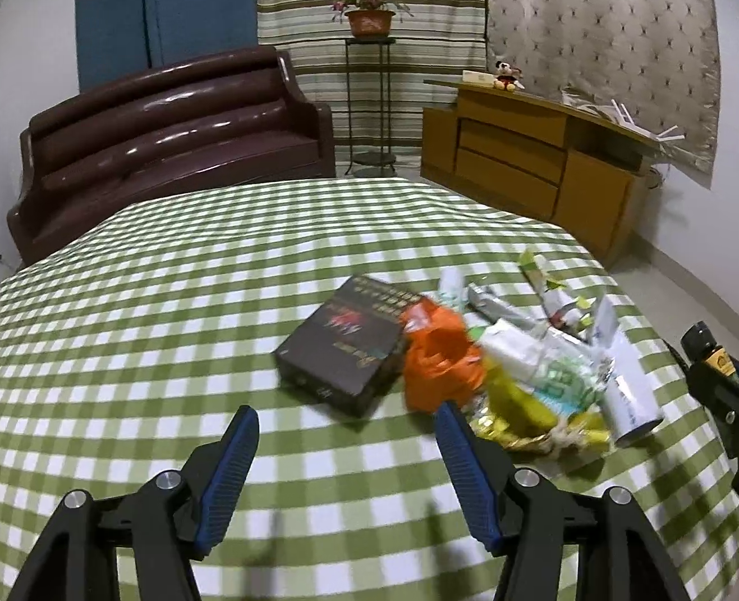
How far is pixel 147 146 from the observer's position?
1.479 m

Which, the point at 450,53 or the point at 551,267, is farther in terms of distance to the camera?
the point at 450,53

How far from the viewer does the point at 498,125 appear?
1404 millimetres

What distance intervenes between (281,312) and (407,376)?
0.355ft

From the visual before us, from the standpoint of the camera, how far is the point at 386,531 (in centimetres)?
12.1

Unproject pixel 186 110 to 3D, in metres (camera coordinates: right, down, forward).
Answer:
(-1.050, -1.151, 1.604)

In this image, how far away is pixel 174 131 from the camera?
1.575 meters

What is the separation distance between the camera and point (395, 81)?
182.9 centimetres

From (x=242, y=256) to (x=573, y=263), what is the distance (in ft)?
0.983

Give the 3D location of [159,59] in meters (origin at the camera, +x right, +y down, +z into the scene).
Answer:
(-1.237, -1.525, 1.438)

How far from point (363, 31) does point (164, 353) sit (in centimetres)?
193.1

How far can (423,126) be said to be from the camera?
73.08 inches

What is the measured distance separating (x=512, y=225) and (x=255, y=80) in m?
2.089

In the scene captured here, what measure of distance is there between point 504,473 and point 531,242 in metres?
0.275

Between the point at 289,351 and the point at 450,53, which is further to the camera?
the point at 450,53

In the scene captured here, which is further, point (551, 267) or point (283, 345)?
point (551, 267)

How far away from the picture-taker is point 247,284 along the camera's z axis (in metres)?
0.258

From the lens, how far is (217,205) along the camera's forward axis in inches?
16.92

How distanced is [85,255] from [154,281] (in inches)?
7.04

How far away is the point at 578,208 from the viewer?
1.252 m

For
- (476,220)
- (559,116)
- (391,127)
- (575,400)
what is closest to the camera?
(575,400)

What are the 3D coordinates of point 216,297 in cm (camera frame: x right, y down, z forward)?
(-11.7, -0.4, 24.8)

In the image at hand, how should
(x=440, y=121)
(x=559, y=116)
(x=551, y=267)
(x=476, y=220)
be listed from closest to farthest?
(x=551, y=267) < (x=476, y=220) < (x=559, y=116) < (x=440, y=121)
